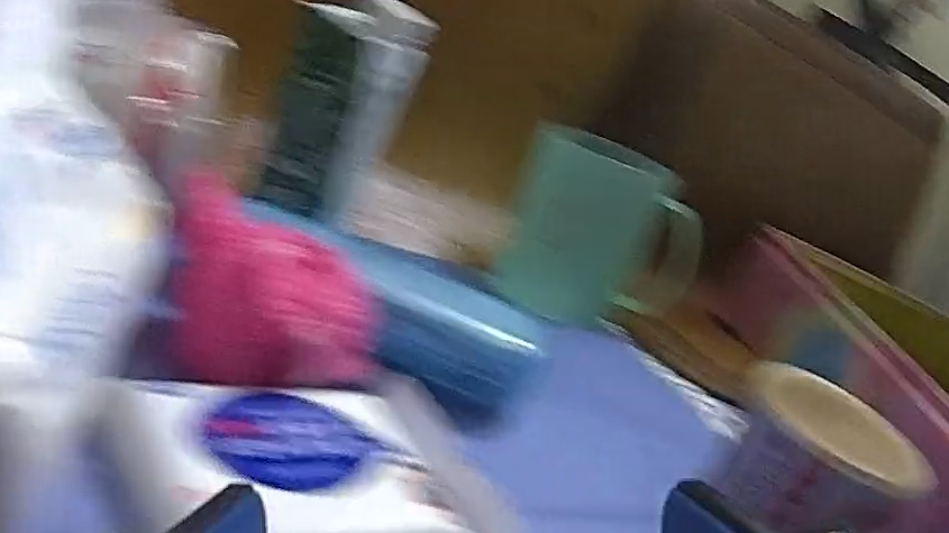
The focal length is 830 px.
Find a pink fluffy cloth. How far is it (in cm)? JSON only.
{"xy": [273, 309], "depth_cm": 23.8}
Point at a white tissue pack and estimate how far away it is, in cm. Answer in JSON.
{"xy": [359, 481], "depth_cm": 21.9}
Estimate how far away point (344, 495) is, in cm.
21.0
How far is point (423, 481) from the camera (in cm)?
23.3
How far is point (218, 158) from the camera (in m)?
0.364
